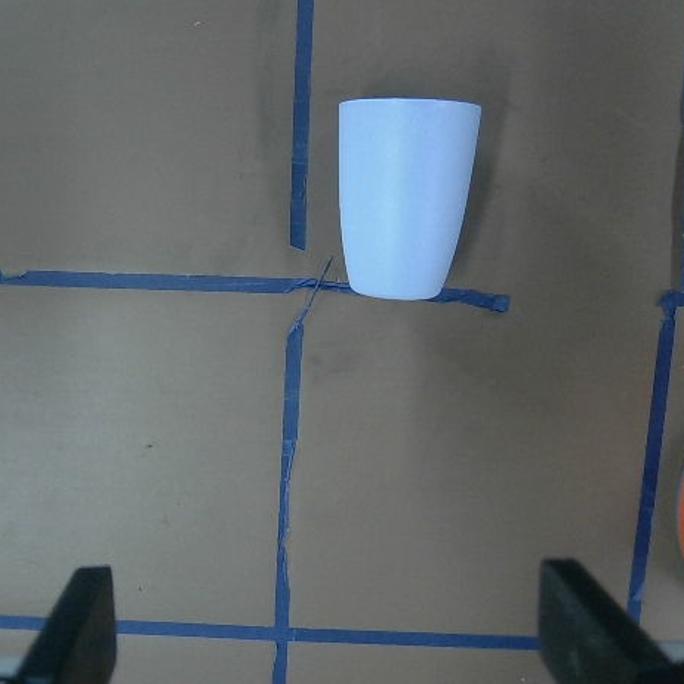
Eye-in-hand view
<question>quick one: wrist camera frame, up or down for the fingers to point at the cup at column 407, row 150</question>
<answer>up</answer>
<question>Is the cup at column 407, row 150 to the gripper's left or to its right?</question>
<answer>right</answer>
<question>If the gripper moves 10 inches in the direction it points, is it still short of the cup at column 407, row 150, or not?</question>
<answer>Nope.</answer>
